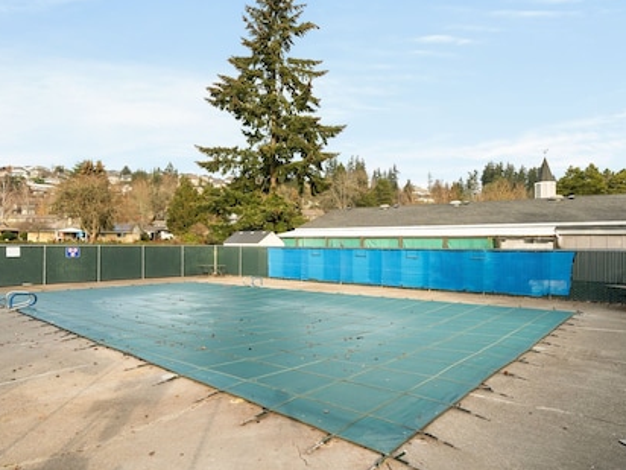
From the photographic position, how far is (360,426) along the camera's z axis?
506cm

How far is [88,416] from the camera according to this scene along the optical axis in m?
5.35

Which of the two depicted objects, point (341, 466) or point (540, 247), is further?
point (540, 247)

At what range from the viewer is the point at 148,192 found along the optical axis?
65906mm

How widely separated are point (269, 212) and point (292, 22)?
649 inches

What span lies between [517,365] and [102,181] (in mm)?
40626

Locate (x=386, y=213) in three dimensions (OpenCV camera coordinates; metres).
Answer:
(5.52, -1.60, 33.83)

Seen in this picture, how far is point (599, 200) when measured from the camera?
87.2ft

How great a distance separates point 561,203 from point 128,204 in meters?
48.8

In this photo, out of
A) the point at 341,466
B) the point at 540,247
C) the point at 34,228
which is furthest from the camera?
the point at 34,228

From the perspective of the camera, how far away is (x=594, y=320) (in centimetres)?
1290

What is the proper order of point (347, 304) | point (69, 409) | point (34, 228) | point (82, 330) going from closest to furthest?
1. point (69, 409)
2. point (82, 330)
3. point (347, 304)
4. point (34, 228)

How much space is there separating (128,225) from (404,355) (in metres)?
68.1

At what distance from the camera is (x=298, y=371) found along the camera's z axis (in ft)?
23.9

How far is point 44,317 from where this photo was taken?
1251 centimetres

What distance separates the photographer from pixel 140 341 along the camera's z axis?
9.47m

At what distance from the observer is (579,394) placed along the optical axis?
20.8ft

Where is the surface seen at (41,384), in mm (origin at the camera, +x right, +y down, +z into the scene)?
(-4033, 2212, 6565)

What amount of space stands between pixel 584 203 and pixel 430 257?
12.5m

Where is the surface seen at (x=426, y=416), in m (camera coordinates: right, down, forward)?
(1.35, 2.17, 5.38)

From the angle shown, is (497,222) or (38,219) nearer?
(497,222)

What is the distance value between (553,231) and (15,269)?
26.8m

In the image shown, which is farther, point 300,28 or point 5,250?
point 300,28
